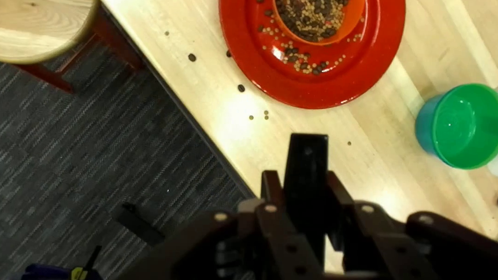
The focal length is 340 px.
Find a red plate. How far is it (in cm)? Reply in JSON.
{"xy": [324, 90], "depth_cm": 46.7}
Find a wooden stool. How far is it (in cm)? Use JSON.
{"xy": [20, 27], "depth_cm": 69.2}
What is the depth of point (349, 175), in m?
0.51
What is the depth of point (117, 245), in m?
1.47
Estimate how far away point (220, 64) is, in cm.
45.5
